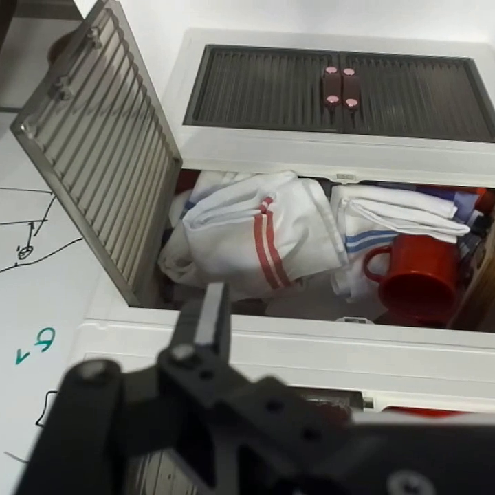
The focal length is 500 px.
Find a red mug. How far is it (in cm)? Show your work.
Pixel: (418, 275)
Endpoints: (364, 273), (456, 280)
Size in pixels = sqrt((456 - 364)^2 + (280 - 273)^2) = 92 px
Physical size: about 11.1 cm
Distance from the camera = focal length * physical size / size in pixels = 500 * 11.1 / 92 = 60.3 cm
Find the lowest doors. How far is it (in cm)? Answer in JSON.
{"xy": [339, 89], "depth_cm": 64.8}
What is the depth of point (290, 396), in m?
0.09
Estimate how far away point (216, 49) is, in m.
0.70
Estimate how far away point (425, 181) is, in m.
0.56
